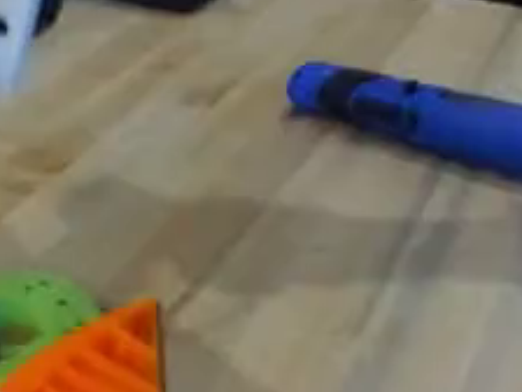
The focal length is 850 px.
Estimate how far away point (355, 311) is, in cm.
45.9
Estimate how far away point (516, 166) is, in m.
0.561
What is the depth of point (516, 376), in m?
0.422
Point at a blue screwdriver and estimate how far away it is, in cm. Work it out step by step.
Location: (436, 117)
Edge pixels: (438, 158), (453, 90)
Apparent size = √((453 − 438)² + (158 − 90)²) = 70 px
True size ≈ 4.7 cm
Distance from the camera = focal length × true size ÷ apparent size = 850 × 4.7 ÷ 70 = 57.1 cm
